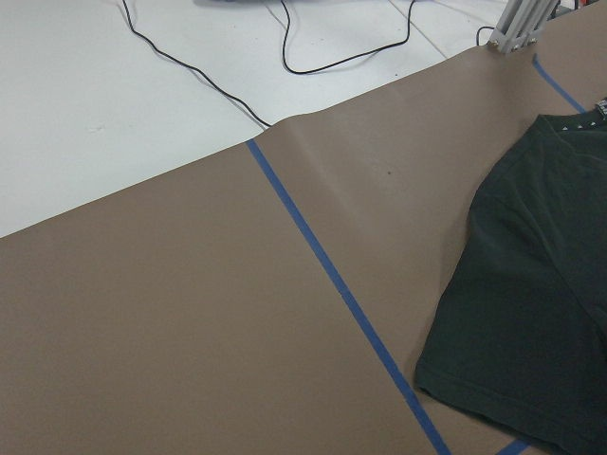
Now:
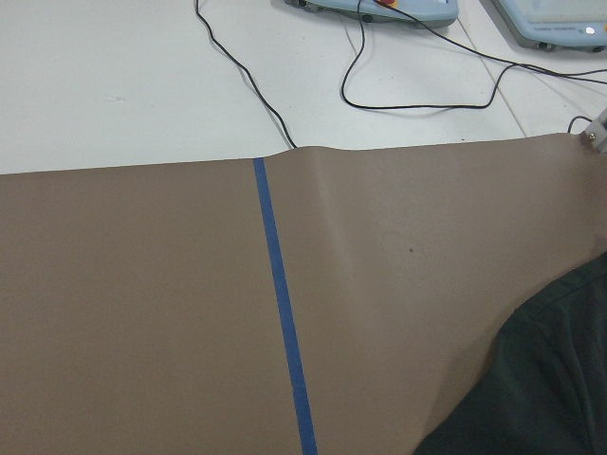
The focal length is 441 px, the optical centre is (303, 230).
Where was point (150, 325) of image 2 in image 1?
[223, 285]
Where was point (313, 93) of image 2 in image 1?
[261, 73]
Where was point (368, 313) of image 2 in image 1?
[374, 226]
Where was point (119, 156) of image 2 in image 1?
[125, 176]
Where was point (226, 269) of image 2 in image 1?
[261, 229]
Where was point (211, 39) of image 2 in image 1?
[156, 51]
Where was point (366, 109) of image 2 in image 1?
[310, 73]
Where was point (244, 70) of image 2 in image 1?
[196, 70]
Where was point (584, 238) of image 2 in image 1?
[510, 123]
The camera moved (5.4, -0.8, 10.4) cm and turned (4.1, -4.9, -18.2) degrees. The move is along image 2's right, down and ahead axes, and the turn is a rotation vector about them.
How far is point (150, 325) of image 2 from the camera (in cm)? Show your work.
Match in image 1: (223, 285)
Lens distortion: small
Corrected for the turn = (223, 285) rotated by (-4.1, 4.9, 18.2) degrees = (242, 294)
Shift in x = 242 - 150 = 92 px
Pixels from centre = 242 - 303 = -61 px
Depth = (focal length * move right - pixels from centre * move ahead) / shift = (441 * 5.4 - (-61) * 10.4) / 92 = (2381.4 - (-634.4)) / 92 = 3015.8 / 92 = 32.8 cm
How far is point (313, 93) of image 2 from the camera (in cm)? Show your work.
Match in image 1: (261, 73)
Lens distortion: small
Corrected for the turn = (261, 73) rotated by (-4.1, 4.9, 18.2) degrees = (344, 108)
Shift in x = 344 - 313 = 31 px
Pixels from centre = 344 - 303 = 41 px
Depth = (focal length * move right - pixels from centre * move ahead) / shift = (441 * 5.4 - 41 * 10.4) / 31 = (2381.4 - 426.4) / 31 = 1955 / 31 = 63.1 cm
